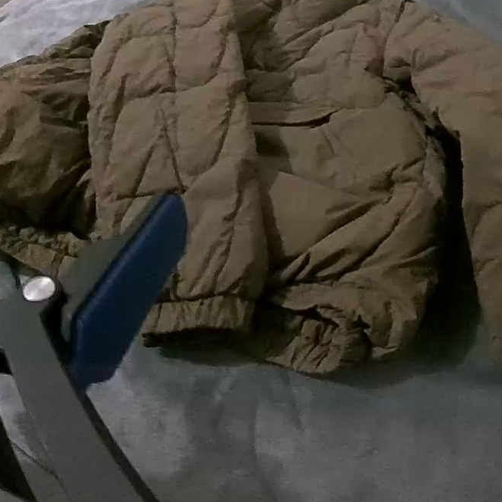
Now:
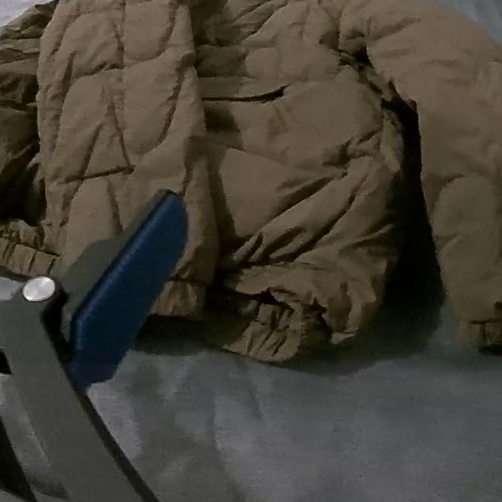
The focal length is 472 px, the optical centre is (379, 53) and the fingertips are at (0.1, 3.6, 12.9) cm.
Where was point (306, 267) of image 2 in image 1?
[351, 286]
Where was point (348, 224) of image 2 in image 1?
[392, 246]
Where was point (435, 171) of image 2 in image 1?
[476, 198]
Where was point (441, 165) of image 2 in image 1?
[481, 193]
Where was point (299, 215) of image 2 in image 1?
[346, 237]
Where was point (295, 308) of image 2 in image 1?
[340, 324]
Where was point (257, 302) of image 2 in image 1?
[302, 318]
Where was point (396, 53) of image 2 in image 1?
[440, 83]
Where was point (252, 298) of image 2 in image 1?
[297, 313]
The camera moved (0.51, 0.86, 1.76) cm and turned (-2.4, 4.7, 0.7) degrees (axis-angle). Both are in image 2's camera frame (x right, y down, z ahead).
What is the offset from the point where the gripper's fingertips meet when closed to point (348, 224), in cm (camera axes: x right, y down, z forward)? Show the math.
Same point in image 1: (392, 246)
Lens distortion: too large to triangulate
Estimated depth ≈ 27.9 cm
Right of the camera ≈ -1.9 cm
Down from the camera ≈ 10.7 cm
From the fingertips = (right, down, depth) - fingertips = (-1.9, 10.7, 27.9) - (0.1, 3.6, 12.9) = (-2.0, 7.1, 15.0) cm
Between the fingers? no
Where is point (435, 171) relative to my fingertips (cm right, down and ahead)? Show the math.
Same point in image 1: (476, 198)
Lens distortion: small
Corrected for the turn = (476, 198) rotated by (2.4, -4.7, -0.7) degrees = (437, 174)
Disparity in y = 174 - 171 = 3 px, too small to triangulate
Estimated depth ≈ 26.3 cm
Right of the camera ≈ 3.2 cm
Down from the camera ≈ 6.8 cm
From the fingertips = (right, down, depth) - fingertips = (3.2, 6.8, 26.3) - (0.1, 3.6, 12.9) = (3.1, 3.2, 13.4) cm
Between the fingers? no
